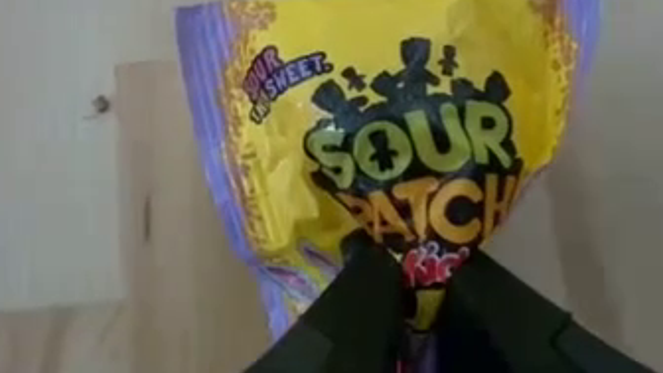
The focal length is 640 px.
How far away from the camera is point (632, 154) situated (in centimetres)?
13.3

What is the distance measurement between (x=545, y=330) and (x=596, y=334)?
0.064 metres

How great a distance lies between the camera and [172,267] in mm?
129

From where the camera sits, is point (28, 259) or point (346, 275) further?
point (28, 259)

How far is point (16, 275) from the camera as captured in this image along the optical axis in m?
0.129

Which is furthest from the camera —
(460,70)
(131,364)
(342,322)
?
(131,364)

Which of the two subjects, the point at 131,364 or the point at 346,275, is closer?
the point at 346,275

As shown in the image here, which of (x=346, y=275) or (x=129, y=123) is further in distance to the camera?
(x=129, y=123)

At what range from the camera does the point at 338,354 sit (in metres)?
0.067

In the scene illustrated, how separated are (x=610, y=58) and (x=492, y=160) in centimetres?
5.7

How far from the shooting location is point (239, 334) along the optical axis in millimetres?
127

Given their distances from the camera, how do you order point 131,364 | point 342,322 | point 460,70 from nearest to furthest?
point 342,322
point 460,70
point 131,364

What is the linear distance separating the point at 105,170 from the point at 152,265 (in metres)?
0.022

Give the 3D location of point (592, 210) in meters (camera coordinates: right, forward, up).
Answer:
(0.054, 0.131, -0.005)

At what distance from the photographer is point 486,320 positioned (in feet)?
0.246

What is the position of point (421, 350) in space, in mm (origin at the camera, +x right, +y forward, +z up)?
(14, 98, -25)

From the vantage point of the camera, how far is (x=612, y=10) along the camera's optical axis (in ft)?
0.451

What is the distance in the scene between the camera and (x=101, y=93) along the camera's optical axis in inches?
5.27

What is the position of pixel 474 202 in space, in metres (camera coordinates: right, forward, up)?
(0.022, 0.098, -0.002)

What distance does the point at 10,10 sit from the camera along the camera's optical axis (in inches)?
5.38

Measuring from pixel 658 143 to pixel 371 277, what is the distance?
0.081 metres

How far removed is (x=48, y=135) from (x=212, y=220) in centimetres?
3.8
